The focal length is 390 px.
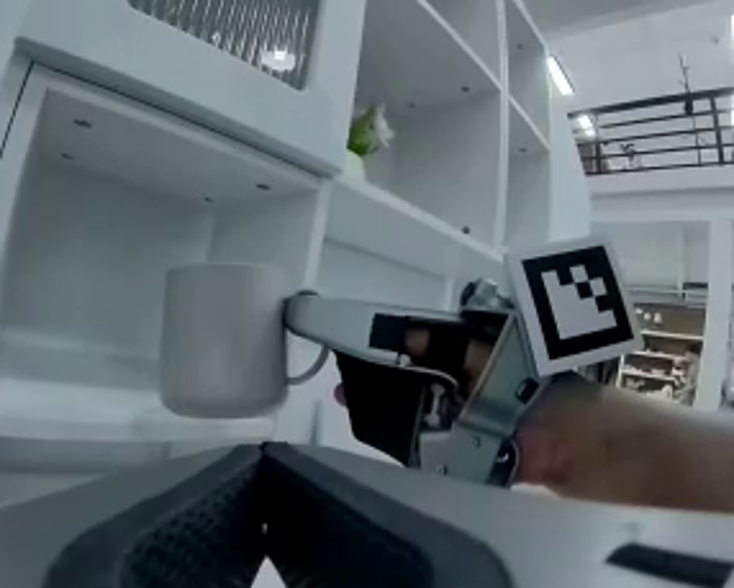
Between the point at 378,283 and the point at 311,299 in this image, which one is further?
the point at 378,283

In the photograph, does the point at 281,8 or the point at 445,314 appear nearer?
the point at 445,314

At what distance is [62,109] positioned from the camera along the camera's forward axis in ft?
0.670

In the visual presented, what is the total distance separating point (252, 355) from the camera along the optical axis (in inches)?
9.17

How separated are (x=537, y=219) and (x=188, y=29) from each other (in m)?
0.860

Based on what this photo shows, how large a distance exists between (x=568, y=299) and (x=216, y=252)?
0.424 meters

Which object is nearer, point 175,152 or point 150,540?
point 150,540

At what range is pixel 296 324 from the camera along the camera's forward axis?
23.8 cm

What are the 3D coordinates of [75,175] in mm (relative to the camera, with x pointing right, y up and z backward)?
(-348, 141, -364)

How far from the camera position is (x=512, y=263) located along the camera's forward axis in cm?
20.2

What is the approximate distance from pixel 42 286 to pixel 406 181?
683 millimetres

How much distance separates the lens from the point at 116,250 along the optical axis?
1.371 feet

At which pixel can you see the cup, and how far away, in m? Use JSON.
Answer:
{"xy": [224, 337], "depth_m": 0.226}

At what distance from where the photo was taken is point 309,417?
71.7 cm

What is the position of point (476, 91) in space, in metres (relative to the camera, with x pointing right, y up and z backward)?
(0.225, 0.377, -0.700)

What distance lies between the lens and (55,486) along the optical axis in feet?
1.246

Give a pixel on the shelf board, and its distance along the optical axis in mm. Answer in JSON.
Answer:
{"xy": [68, 412], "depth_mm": 229}

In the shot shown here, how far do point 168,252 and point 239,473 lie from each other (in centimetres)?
45.6

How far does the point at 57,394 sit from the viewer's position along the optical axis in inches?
9.85
